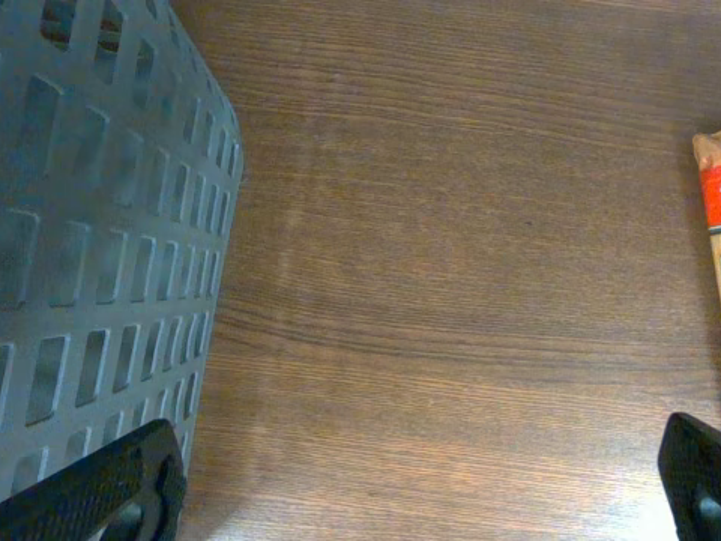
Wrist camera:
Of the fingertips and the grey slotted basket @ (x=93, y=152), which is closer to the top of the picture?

the grey slotted basket @ (x=93, y=152)

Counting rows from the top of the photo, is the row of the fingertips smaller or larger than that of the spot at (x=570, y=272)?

larger

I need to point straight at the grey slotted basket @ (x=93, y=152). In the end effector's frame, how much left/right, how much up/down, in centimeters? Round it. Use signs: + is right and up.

[-12, 3]

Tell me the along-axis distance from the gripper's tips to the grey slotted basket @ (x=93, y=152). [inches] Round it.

4

